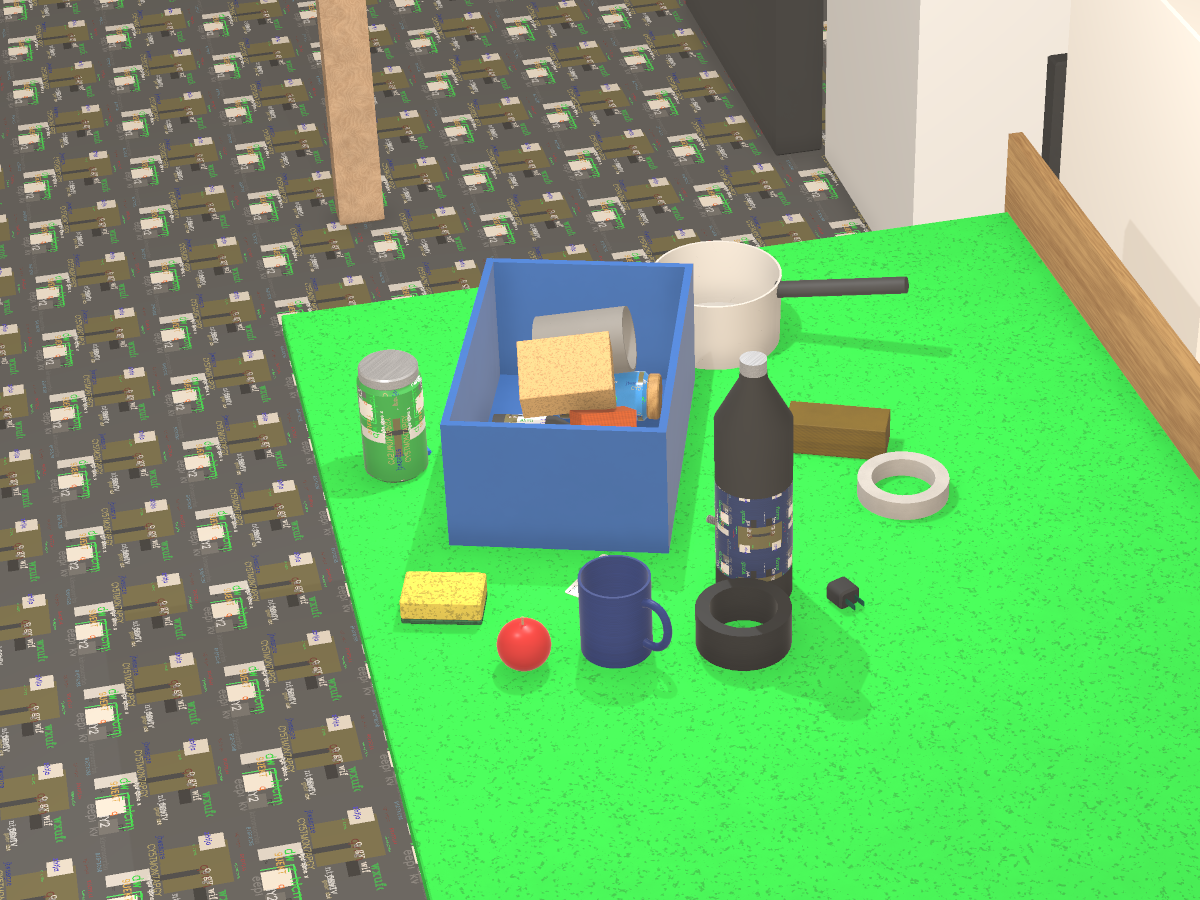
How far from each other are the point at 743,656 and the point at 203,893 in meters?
1.066

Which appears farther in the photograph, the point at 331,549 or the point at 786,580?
the point at 331,549

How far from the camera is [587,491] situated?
325.4cm

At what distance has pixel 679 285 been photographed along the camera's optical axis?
3517 mm

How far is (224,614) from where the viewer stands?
4.327 metres

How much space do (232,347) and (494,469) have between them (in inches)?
71.43

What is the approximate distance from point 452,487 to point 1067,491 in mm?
737

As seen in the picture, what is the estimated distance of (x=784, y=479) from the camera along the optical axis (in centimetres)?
311.0

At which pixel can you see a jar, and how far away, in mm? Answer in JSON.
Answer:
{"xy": [392, 416], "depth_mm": 3369}

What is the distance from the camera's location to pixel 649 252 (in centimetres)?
520.4

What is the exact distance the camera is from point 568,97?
5.736 metres

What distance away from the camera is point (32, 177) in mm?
5526

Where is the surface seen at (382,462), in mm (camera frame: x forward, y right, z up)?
(3409, -263, -15)

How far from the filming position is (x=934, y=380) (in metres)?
3.581

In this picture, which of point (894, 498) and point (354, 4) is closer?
point (894, 498)

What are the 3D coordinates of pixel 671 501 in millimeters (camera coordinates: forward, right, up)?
(3302, 84, -60)

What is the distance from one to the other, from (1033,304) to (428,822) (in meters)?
1.249

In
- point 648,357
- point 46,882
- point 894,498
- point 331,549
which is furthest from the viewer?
point 331,549
